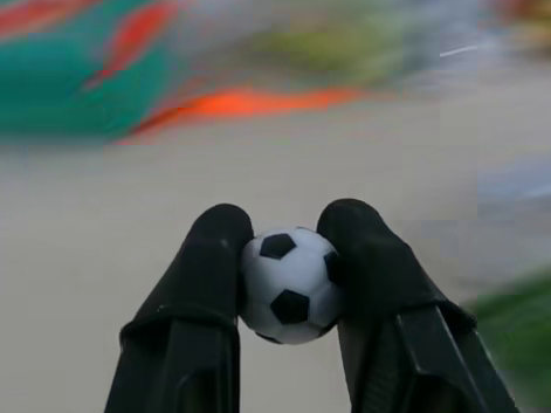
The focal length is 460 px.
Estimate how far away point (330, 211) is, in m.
0.090
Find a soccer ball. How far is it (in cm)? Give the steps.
Position in the image: (288, 286)
Edges: (291, 228), (291, 344)
Span in the image = 344 - 228 = 116 px
Physical span ≈ 2.0 cm
Distance from the camera = focal length · physical span / span in the image = 460 · 2.0 / 116 = 7.9 cm
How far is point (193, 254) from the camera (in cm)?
7.3
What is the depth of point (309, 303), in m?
0.075
